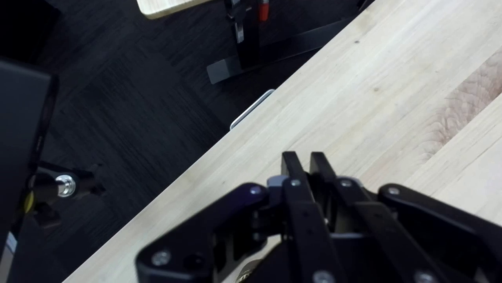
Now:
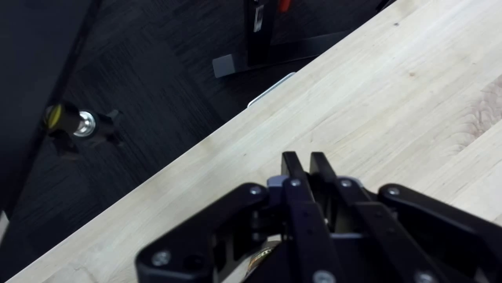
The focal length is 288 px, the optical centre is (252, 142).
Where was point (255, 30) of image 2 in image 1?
[239, 40]
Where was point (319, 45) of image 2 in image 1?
[311, 40]
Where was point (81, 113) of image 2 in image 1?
[60, 177]
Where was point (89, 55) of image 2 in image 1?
[89, 75]
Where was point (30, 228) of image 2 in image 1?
[55, 244]
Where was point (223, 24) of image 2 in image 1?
[214, 29]
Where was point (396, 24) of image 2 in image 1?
[356, 42]
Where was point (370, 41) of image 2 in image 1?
[333, 61]
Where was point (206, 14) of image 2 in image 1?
[196, 21]
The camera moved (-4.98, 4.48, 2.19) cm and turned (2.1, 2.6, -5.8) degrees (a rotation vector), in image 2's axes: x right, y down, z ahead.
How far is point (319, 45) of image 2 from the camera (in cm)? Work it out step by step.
Match in image 1: (311, 40)
Lens distortion: small
Without the rotation = (311, 40) rotated by (-2.1, -2.6, 5.8) degrees = (306, 58)
Disparity in x = 306 - 319 = -13 px
Pixels from centre = 306 - 252 = 54 px
Depth = (focal length * move right - pixels from centre * move ahead) / disparity = (288 * (-4.98) - 54 * 2.19) / (-13) = (-1434.24 - 118.26) / (-13) = -1552.5 / (-13) = 119.4 cm
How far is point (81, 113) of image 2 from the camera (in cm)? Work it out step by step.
Match in image 1: (60, 177)
Lens distortion: small
Without the rotation = (60, 177) rotated by (-2.1, -2.6, 5.8) degrees = (36, 168)
Disparity in y = 168 - 113 = 55 px
Pixels from centre = 168 - 142 = 26 px
Depth = (focal length * move down - pixels from centre * move ahead) / disparity = (288 * 4.48 - 26 * 2.19) / 55 = (1290.24 - 56.94) / 55 = 1233.3 / 55 = 22.4 cm
